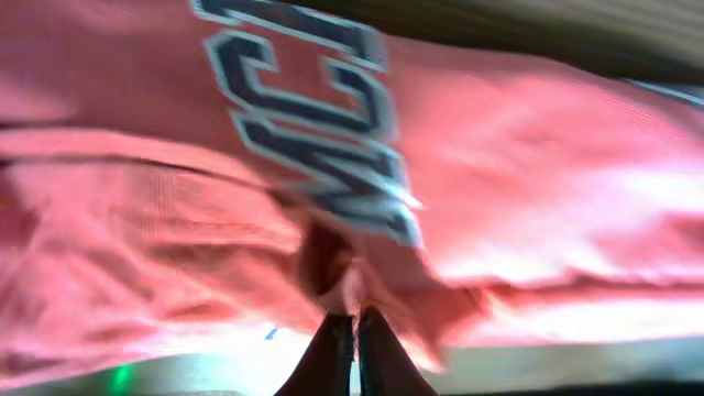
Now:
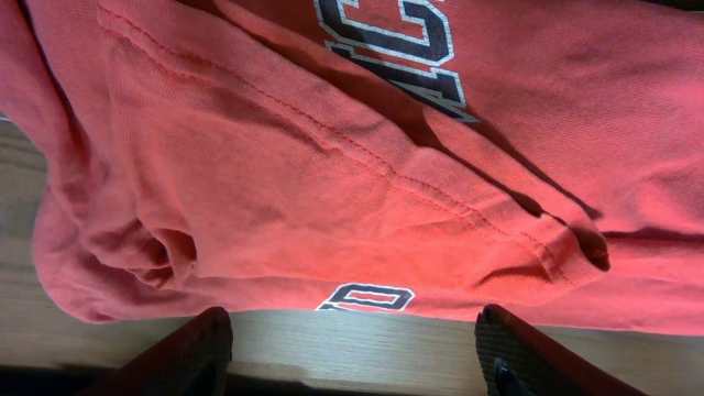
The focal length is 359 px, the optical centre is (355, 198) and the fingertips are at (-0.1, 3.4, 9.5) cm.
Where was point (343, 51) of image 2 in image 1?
[259, 125]
